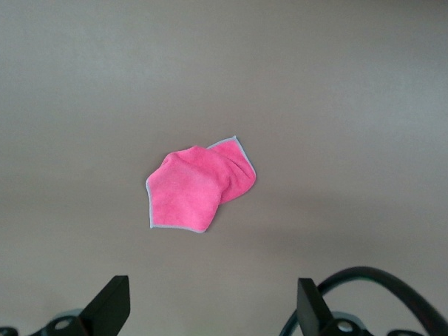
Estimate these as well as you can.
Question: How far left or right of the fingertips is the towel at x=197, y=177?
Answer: left by 2.2 inches

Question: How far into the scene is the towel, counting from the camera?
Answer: ~21.7 inches

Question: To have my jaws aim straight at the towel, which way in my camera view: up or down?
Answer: up

